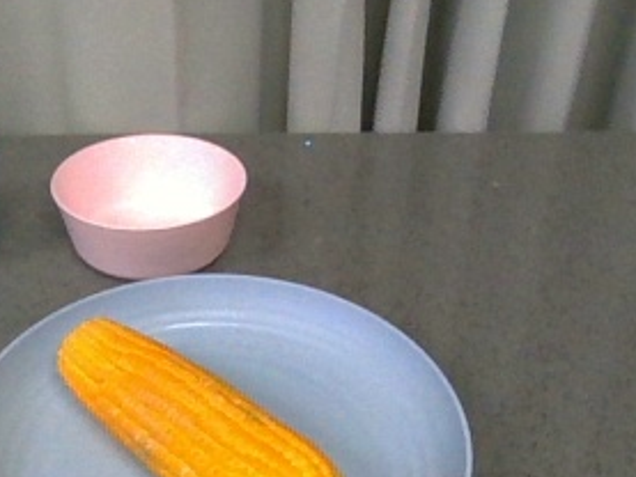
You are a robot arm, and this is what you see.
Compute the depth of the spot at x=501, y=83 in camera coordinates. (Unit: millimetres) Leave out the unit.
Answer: 743
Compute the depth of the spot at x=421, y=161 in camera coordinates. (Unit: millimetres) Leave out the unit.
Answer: 689
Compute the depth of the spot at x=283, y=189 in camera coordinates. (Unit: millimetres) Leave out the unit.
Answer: 639
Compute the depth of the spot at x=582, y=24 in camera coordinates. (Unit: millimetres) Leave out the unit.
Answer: 714
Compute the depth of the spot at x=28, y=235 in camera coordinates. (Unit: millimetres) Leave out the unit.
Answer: 568
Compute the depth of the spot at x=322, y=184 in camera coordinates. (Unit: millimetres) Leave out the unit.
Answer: 648
